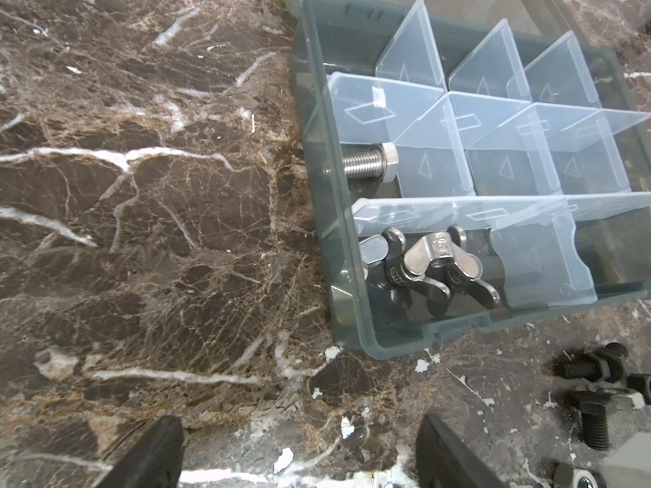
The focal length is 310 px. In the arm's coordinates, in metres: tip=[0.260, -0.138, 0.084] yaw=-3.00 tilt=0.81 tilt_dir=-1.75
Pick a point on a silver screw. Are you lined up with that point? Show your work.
Silver screw: at (373, 163)
Going straight down, the gripper lands at: (253, 400)
Gap right in the image ~ 0.068 m
Gap up in the image ~ 0.133 m
Image right, in the arm's axes = (cos(yaw), sin(yaw)) = (cos(-3.00), sin(-3.00)) = (-0.990, -0.141)
Image up, in the arm's axes = (-sin(yaw), cos(yaw)) = (0.141, -0.990)
Move = gap right * image right + gap up * image up = 0.068 * (-0.990, -0.141) + 0.133 * (0.141, -0.990) = (-0.049, -0.141) m
New position = tip + move = (0.260, -0.138) + (-0.049, -0.141) = (0.211, -0.279) m
Distance to move = sqrt((-0.049)**2 + (-0.141)**2) = 0.149 m
Lined up (within 0.02 m)? 0.149 >= 0.02, so no
